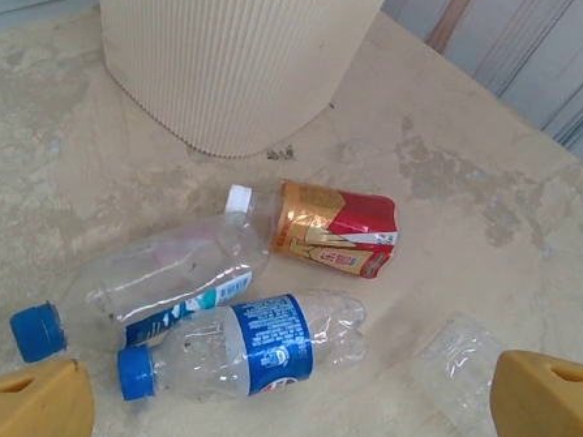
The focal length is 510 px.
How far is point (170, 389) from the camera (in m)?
0.301
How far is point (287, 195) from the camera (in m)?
0.380
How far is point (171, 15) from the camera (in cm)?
35.3
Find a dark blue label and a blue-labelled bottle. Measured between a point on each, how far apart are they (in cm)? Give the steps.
Dark blue label: at (275, 330), depth ≈ 30.9 cm
Blue-labelled bottle: at (133, 292), depth ≈ 30.4 cm
Offset across the image ≈ 8.8 cm
Depth offset = 30.9 - 30.4 = 0.5 cm
Straight-line distance = √(offset across the image² + depth offset²) = √(8.8² + 0.5²) = 8.8 cm
